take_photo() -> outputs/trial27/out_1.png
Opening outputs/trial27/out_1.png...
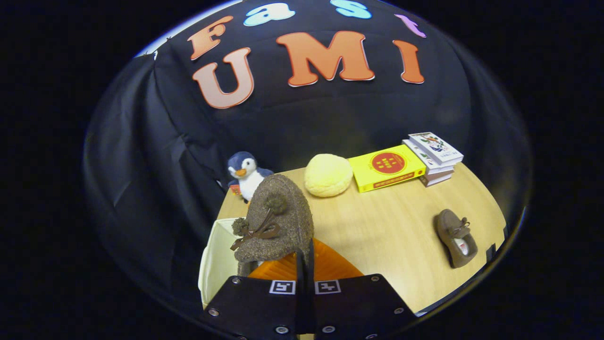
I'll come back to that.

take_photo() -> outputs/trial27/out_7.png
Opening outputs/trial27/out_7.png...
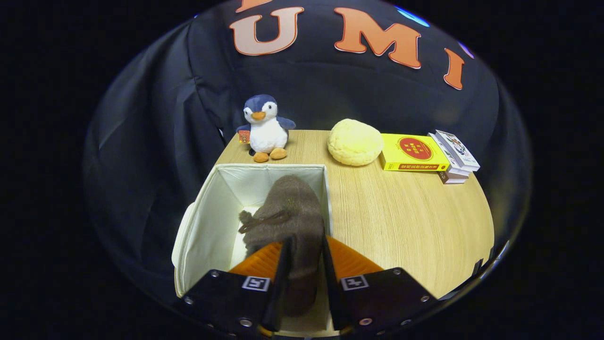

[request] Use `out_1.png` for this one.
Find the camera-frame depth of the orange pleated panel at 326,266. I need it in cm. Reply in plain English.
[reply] It's about 8.7 centimeters away.
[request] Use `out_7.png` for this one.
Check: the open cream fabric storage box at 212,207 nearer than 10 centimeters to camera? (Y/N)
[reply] N
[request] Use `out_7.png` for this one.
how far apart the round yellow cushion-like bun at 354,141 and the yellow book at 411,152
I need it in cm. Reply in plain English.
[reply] It comes to 23.1 centimeters.
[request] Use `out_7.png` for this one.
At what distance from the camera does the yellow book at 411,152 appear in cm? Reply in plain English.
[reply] Maybe 42.9 centimeters.
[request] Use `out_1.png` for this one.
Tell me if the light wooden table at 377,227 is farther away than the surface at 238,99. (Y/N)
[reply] N
